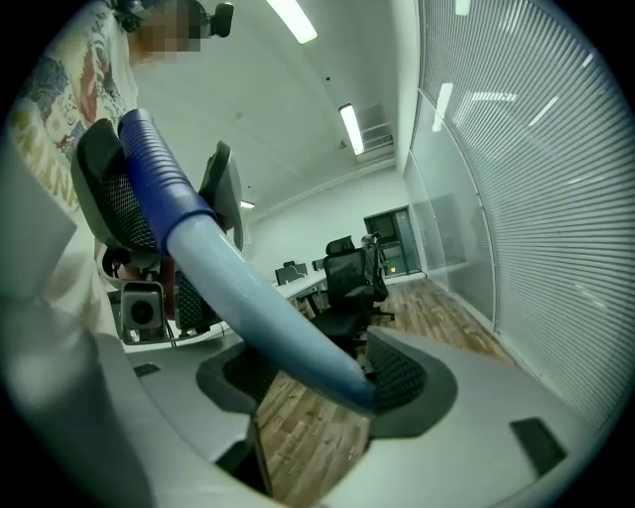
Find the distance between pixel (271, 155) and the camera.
It's roughly 2.91 m from the lens.

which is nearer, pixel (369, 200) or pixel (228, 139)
Pretty sure it's pixel (228, 139).

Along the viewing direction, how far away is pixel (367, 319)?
Roughly 1.15 m from the viewpoint.

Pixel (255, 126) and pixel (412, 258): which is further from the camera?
Pixel (412, 258) is the farther one.

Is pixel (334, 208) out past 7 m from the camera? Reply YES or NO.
NO.

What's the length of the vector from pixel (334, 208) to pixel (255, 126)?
Roughly 2.66 m.

